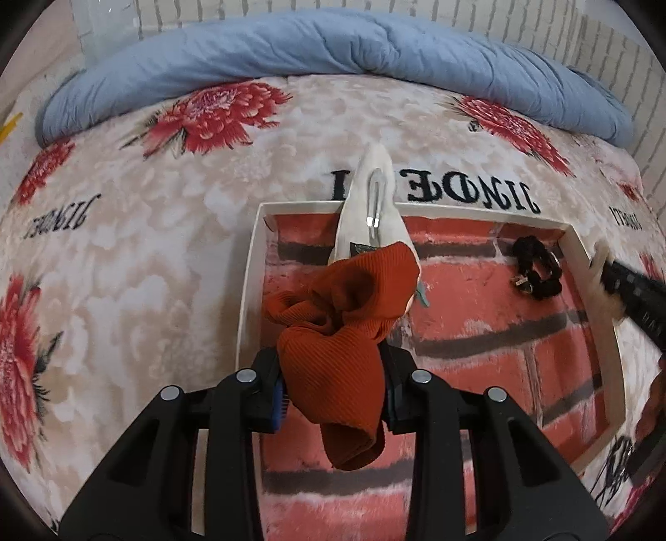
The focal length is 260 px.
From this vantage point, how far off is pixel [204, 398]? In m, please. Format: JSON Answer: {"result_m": 0.069}
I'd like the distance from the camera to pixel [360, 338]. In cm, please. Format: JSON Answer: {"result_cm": 7.9}
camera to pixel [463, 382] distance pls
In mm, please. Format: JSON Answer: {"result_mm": 145}
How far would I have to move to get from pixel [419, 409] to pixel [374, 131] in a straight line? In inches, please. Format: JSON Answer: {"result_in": 12.4}
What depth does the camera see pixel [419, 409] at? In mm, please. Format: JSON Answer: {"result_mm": 66}
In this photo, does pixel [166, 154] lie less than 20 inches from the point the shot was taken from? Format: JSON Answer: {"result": true}
